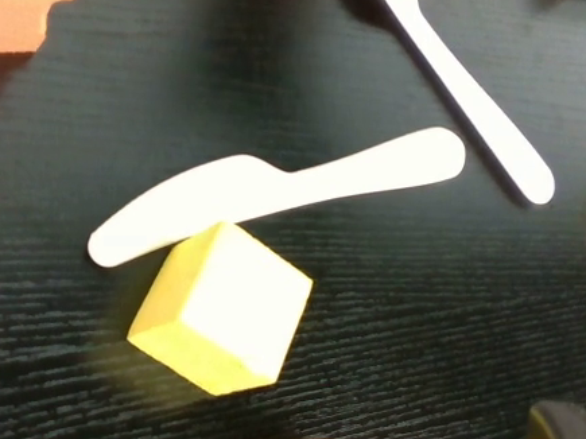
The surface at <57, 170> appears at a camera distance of 25.2 centimetres.
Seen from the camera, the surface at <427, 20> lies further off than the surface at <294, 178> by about 8.6 centimetres.
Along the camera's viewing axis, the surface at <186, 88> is 29.1 centimetres out.
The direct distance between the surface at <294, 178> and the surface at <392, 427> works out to 9.7 centimetres.
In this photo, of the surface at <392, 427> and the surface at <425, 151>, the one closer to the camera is the surface at <392, 427>.
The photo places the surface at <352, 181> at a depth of 31.4 centimetres.
